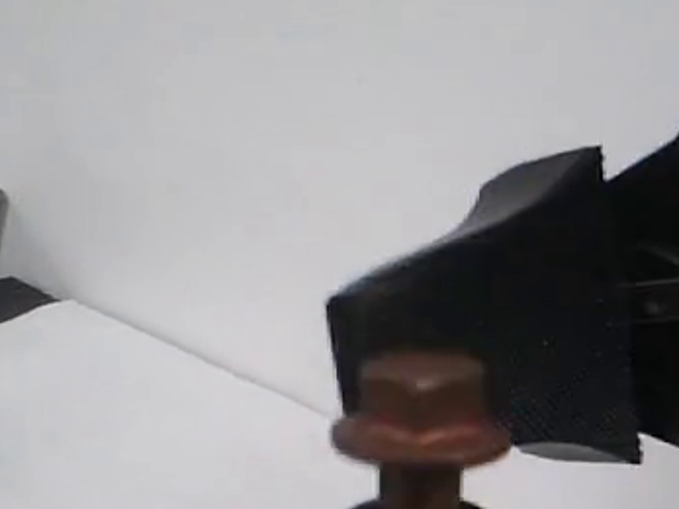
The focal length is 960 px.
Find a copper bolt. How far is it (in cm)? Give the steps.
Location: (425, 429)
Edges: (377, 359), (461, 484)
Apparent size = √((461 - 377)² + (484 - 359)²) = 151 px
True size ≈ 1.7 cm
Distance from the camera = focal length × true size / apparent size = 960 × 1.7 / 151 = 10.8 cm
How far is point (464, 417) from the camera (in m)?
0.106
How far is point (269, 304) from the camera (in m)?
0.763
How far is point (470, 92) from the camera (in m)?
0.656
